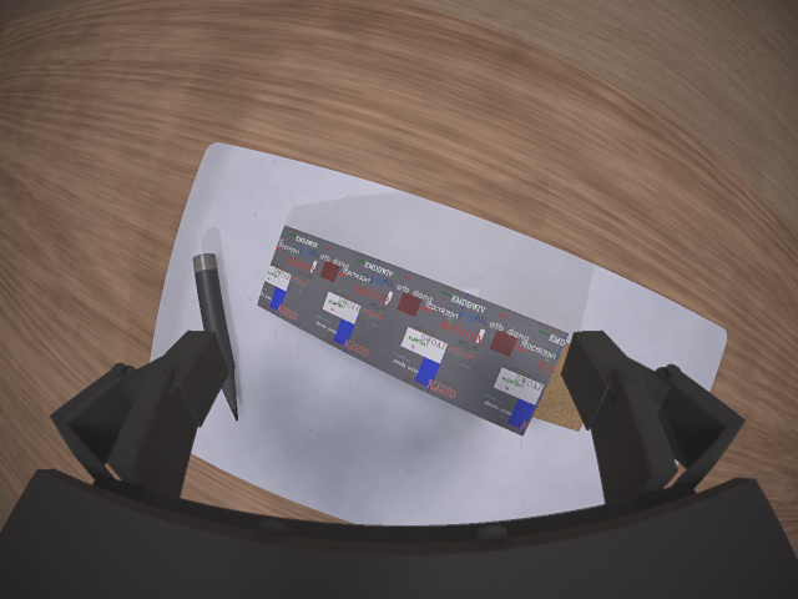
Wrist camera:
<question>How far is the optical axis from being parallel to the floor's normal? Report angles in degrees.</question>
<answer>4</answer>
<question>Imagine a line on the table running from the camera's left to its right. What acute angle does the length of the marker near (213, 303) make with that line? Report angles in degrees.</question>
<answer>80</answer>
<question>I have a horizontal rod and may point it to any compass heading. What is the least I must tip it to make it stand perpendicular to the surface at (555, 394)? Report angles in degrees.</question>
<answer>90</answer>
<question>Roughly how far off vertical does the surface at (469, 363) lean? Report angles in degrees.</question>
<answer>71</answer>
